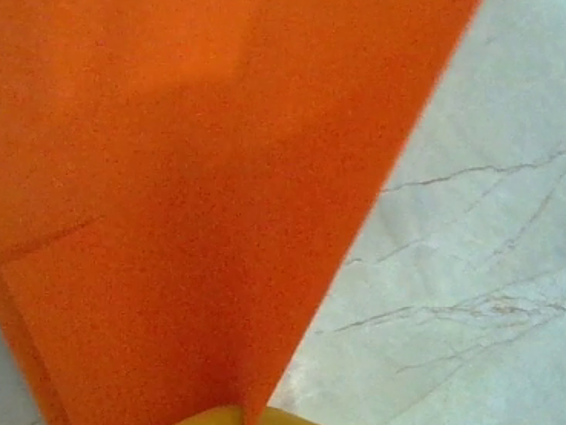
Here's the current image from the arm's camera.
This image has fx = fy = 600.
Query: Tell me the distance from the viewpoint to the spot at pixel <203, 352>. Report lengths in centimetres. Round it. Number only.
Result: 9
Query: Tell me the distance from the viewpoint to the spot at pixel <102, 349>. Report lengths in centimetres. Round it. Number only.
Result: 9
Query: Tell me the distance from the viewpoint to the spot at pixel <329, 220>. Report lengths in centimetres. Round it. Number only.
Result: 11
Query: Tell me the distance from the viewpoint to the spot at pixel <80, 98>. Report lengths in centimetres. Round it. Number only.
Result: 9
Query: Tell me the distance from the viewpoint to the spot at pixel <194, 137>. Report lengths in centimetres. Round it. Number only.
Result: 10
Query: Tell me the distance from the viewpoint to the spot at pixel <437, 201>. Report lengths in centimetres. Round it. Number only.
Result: 12
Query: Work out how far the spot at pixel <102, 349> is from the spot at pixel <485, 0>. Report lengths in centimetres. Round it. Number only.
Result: 11
